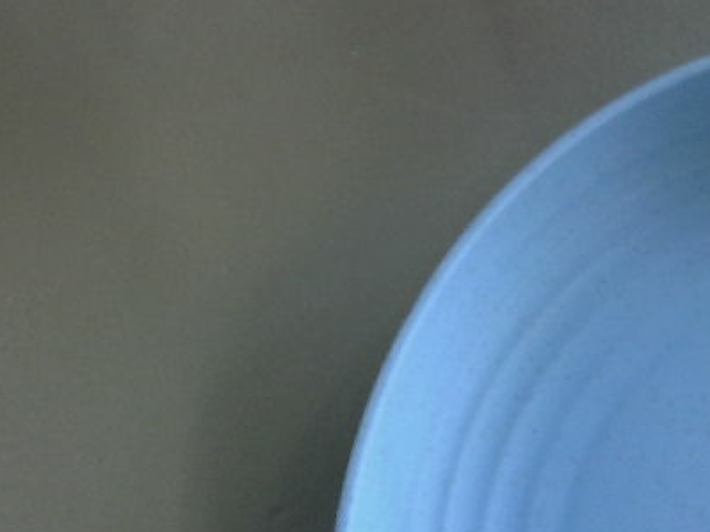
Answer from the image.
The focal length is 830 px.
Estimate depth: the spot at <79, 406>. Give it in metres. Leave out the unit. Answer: 0.17
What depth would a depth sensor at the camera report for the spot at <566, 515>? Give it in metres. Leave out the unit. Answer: 0.16
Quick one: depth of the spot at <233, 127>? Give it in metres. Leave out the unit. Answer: 0.19
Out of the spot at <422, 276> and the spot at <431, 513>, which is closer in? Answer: spot at <431, 513>
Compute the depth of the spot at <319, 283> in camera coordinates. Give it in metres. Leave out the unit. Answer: 0.18
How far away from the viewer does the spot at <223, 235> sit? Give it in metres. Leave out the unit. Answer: 0.18
